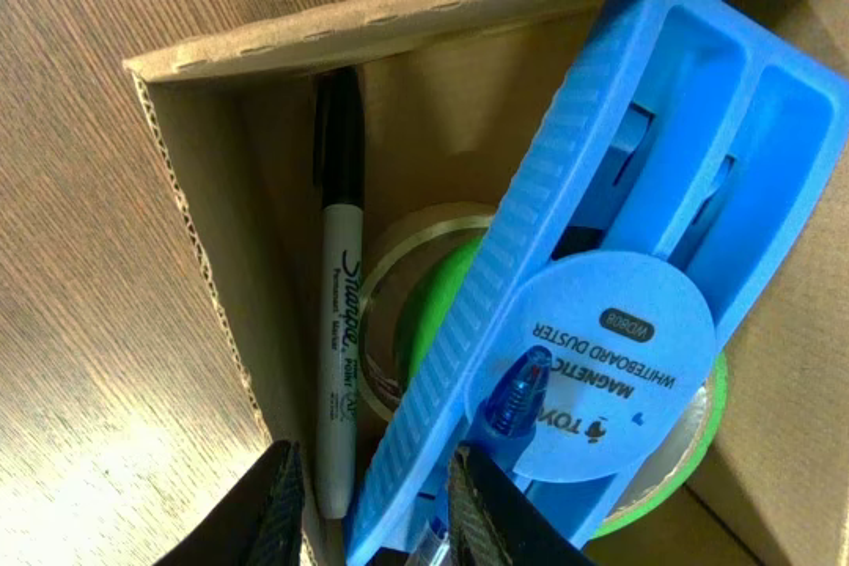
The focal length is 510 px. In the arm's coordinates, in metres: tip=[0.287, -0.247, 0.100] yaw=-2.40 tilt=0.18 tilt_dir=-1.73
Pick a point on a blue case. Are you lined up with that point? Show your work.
Blue case: at (687, 143)
Going straight down, the gripper lands at: (357, 359)
Gap right in the image ≈ 0.058 m
Gap up in the image ≈ 0.058 m
Image right, in the arm's axes = (cos(yaw), sin(yaw)) = (cos(-2.40), sin(-2.40)) = (-0.737, -0.675)
Image up, in the arm's axes = (-sin(yaw), cos(yaw)) = (0.675, -0.737)
Move = gap right × image right + gap up × image up = 0.058 × (-0.737, -0.675) + 0.058 × (0.675, -0.737) = (-0.004, -0.082) m
New position = tip + move = (0.287, -0.247) + (-0.004, -0.082) = (0.283, -0.329) m
Distance to move = √((-0.004)² + (-0.082)²) = 0.082 m
Lined up (within 0.02 m)? 0.082 ≥ 0.02, so no
